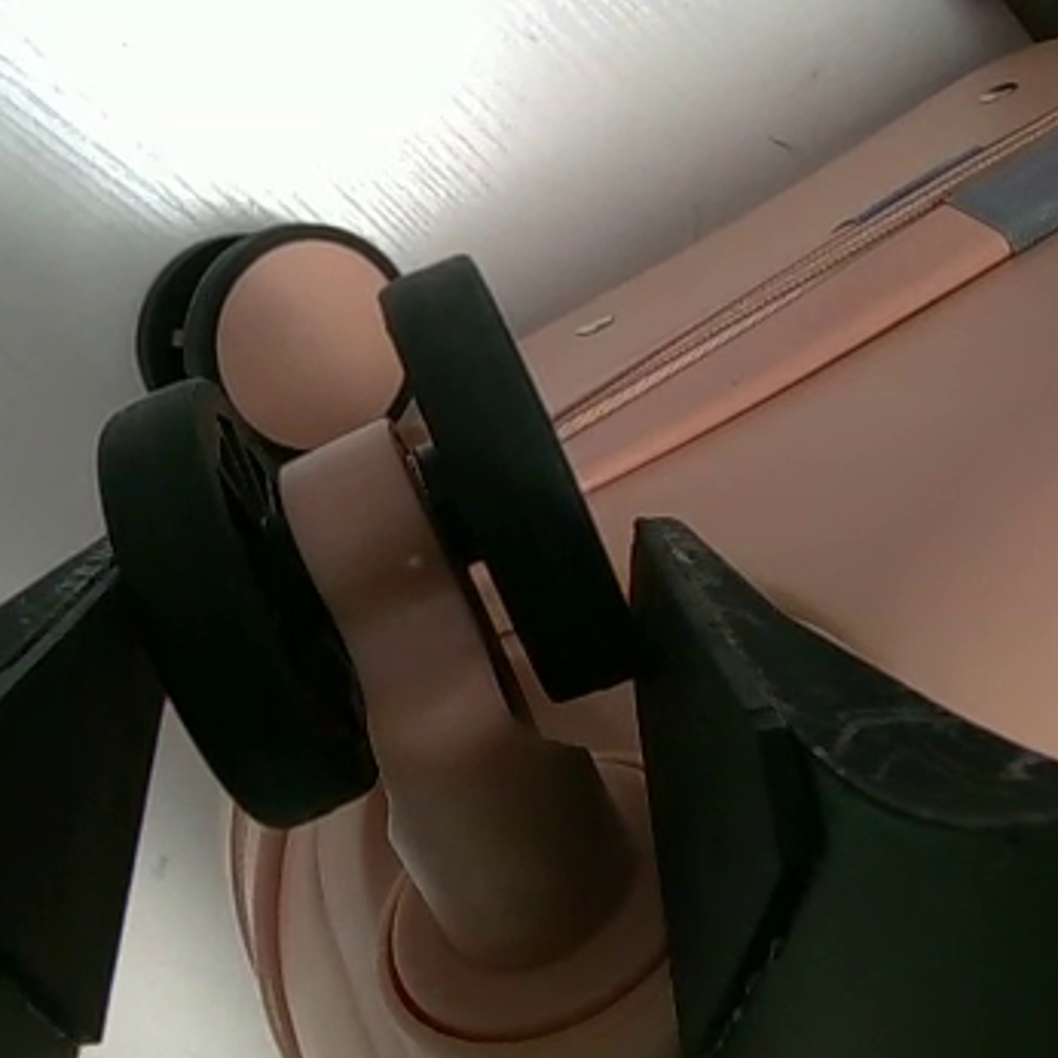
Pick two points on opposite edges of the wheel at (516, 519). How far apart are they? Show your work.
Actual span ≈ 4.7 cm
Edge pixels: (409, 277), (593, 691)
Apparent span = √((593 − 409)² + (691 − 277)²) = 453 px
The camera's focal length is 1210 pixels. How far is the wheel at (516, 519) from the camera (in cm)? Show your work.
Distance from the camera = focal length × actual span / apparent span = 1210 × 4.7 / 453 = 12.6 cm
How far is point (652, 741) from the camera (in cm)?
12.1
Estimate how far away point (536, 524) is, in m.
0.120
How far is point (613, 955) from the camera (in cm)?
12.9
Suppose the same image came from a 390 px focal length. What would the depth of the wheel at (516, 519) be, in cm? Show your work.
Distance from the camera = focal length × actual span / apparent span = 390 × 4.7 / 453 = 4.0 cm
